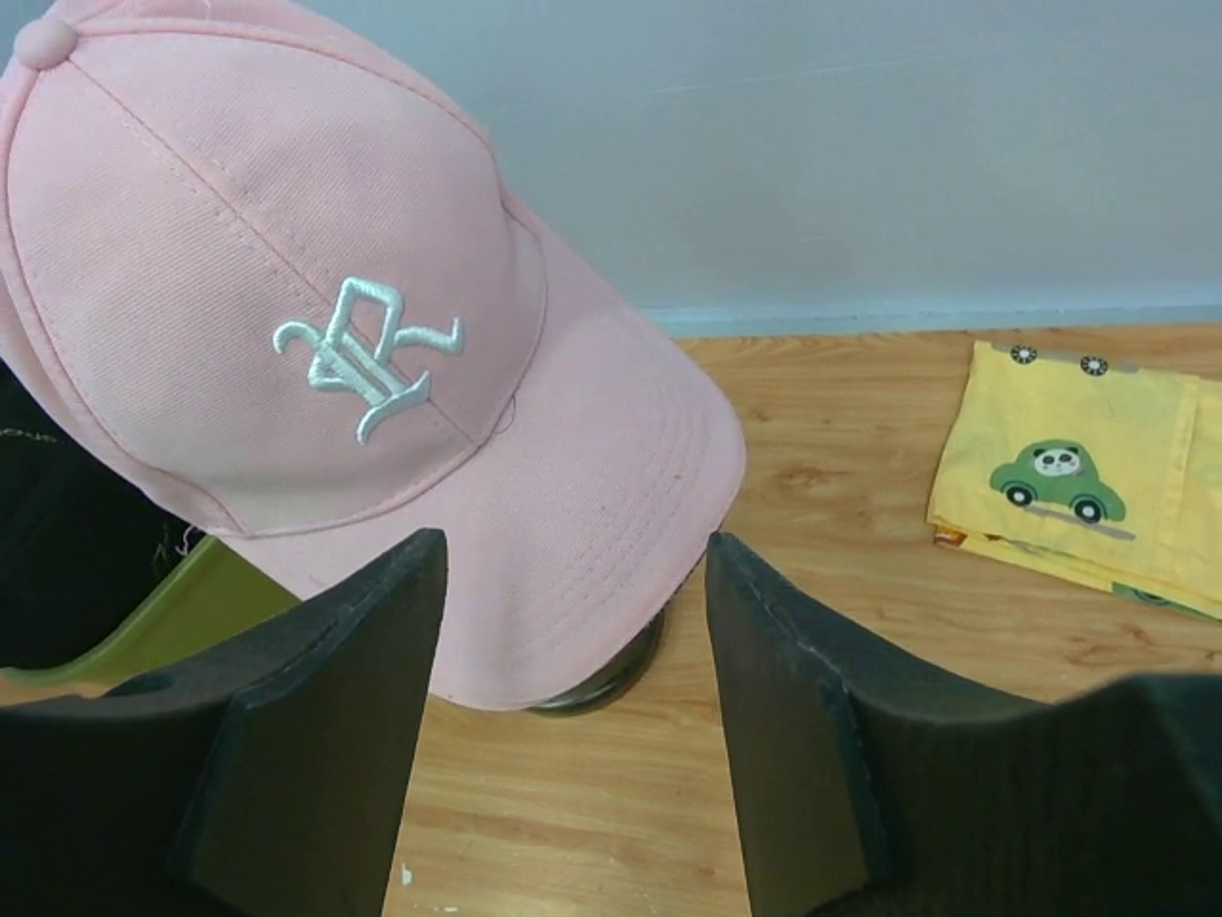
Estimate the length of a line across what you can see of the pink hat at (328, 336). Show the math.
Real size ≈ 16.1 cm
Edges: (187, 518), (484, 135)
Size in the image = √((484 − 187)² + (518 − 135)²) = 485 px
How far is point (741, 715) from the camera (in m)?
0.113
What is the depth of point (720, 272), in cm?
67.6
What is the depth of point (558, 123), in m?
0.567
